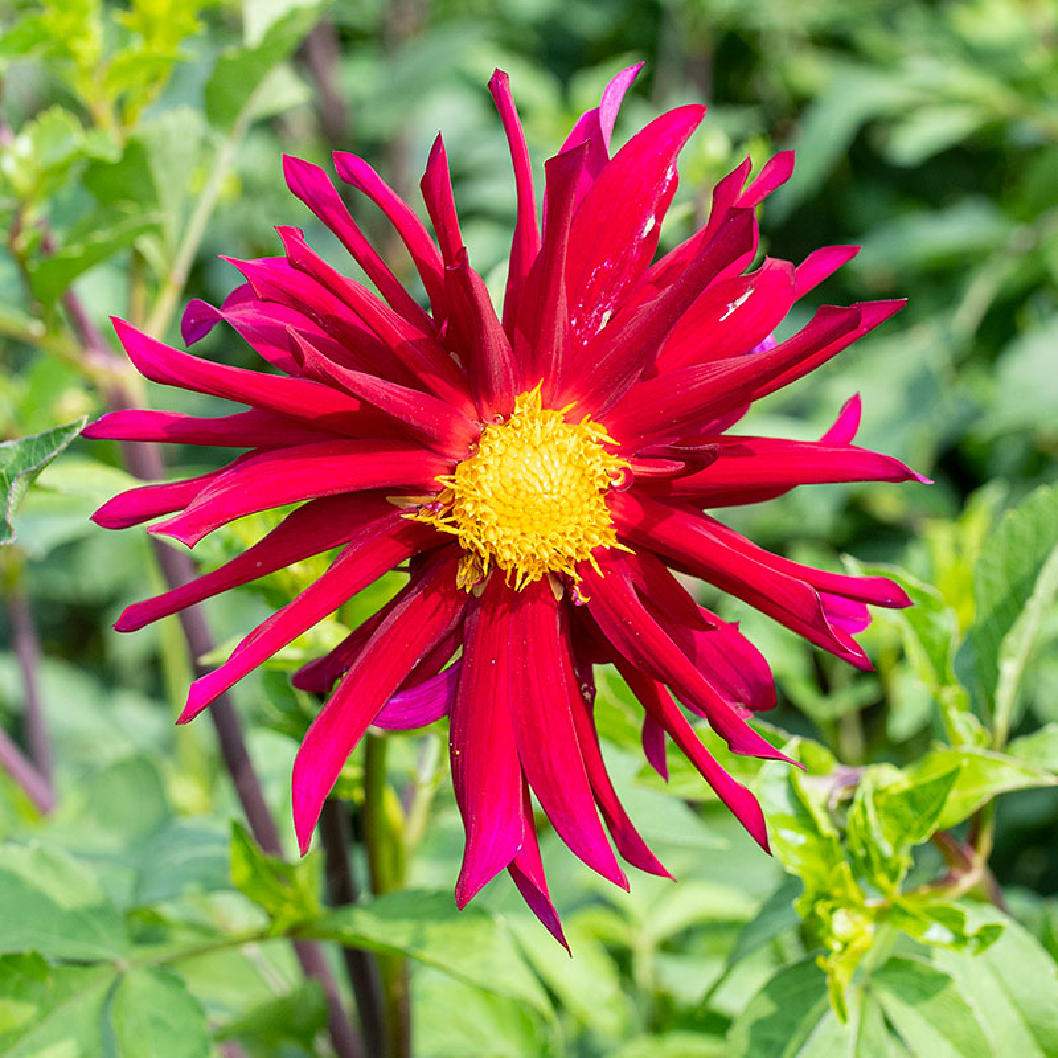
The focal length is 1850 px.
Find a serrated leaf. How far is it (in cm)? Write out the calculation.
Position in the image: (438, 940)
Edge pixels: (327, 914), (538, 983)
Size in pixels = √((538 − 327)² + (983 − 914)²) = 222 px
Physical size ≈ 3.5 cm
Distance = focal length × physical size ÷ size in pixels = 1850 × 3.5 ÷ 222 = 29.2 cm
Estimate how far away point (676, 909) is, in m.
0.421
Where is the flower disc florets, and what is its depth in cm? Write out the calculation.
Position in the image: (532, 496)
Edge pixels: (460, 583), (598, 425)
Size in pixels = √((598 − 460)² + (583 − 425)²) = 210 px
Physical size ≈ 3.0 cm
Distance = focal length × physical size ÷ size in pixels = 1850 × 3.0 ÷ 210 = 26.4 cm
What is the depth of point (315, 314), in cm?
25.8
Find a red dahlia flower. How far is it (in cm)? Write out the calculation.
Position in the image: (516, 478)
Edge pixels: (456, 901), (622, 74)
Size in pixels = √((622 − 456)² + (901 − 74)²) = 843 px
Physical size ≈ 11.9 cm
Distance = focal length × physical size ÷ size in pixels = 1850 × 11.9 ÷ 843 = 26.1 cm
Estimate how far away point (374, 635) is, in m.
0.258
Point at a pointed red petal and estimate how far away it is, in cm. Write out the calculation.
Position in the image: (370, 691)
Edge pixels: (294, 828), (455, 561)
Size in pixels = √((455 − 294)² + (828 − 561)²) = 312 px
Physical size ≈ 4.3 cm
Distance = focal length × physical size ÷ size in pixels = 1850 × 4.3 ÷ 312 = 25.5 cm
